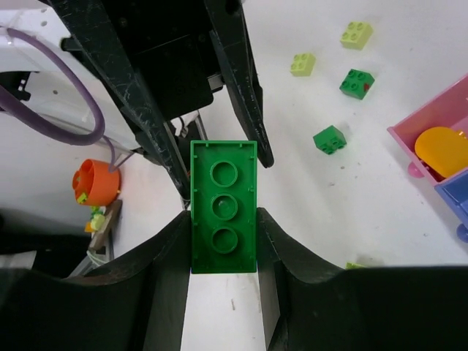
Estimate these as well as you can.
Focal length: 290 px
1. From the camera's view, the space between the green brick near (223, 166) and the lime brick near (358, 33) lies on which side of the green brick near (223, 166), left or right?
Right.
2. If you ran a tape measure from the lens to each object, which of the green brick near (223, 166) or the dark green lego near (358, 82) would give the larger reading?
The dark green lego.
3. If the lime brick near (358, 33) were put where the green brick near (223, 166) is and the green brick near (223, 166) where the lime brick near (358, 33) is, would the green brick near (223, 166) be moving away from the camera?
Yes.
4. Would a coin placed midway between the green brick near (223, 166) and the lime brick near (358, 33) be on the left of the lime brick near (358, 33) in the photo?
Yes.
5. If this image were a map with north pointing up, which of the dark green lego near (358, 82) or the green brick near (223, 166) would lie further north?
The dark green lego.
